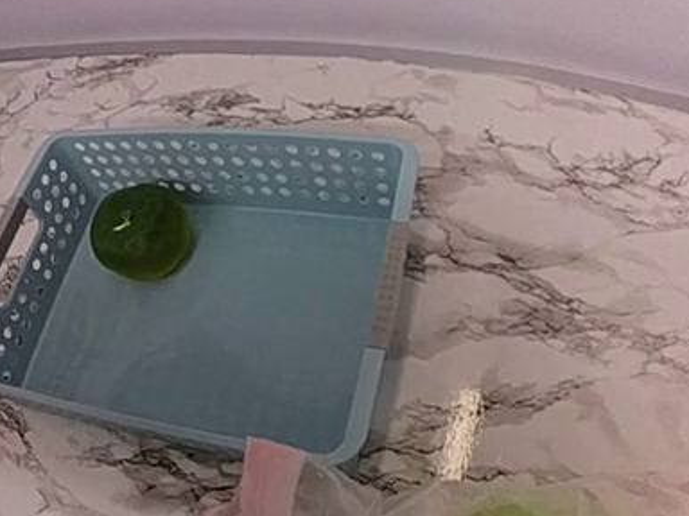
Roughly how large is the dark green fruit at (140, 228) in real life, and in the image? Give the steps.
Physical size ~ 7.0 cm
Edge pixels: (140, 185), (140, 280)
Size in the image = 280 - 185 = 95 px
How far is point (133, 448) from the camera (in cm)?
40.5
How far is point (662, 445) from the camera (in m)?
0.357
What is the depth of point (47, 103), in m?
0.585
